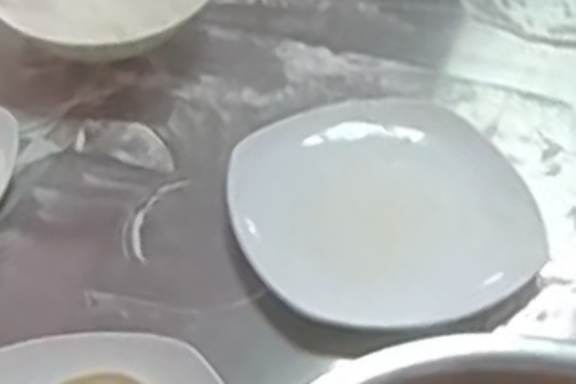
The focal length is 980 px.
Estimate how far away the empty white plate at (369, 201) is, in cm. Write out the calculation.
Endpoints: (228, 217), (543, 219)
Actual span ≈ 19.3 cm
Span in the image = √((543 - 228)² + (219 - 217)²) = 315 px
Depth = focal length × actual span / span in the image = 980 × 19.3 / 315 = 60.0 cm
